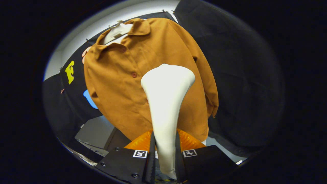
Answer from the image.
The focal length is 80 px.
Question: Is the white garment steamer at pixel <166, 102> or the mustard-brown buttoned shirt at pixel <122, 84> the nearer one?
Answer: It's the white garment steamer.

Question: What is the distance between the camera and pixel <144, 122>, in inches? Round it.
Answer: Depth: 11in.

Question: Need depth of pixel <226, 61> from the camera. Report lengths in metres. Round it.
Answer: Maybe 0.49m.

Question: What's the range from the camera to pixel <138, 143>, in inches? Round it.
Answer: It's about 4in away.

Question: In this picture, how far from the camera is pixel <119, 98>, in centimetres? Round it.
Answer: It's about 25cm away.

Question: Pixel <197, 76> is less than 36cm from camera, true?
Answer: yes

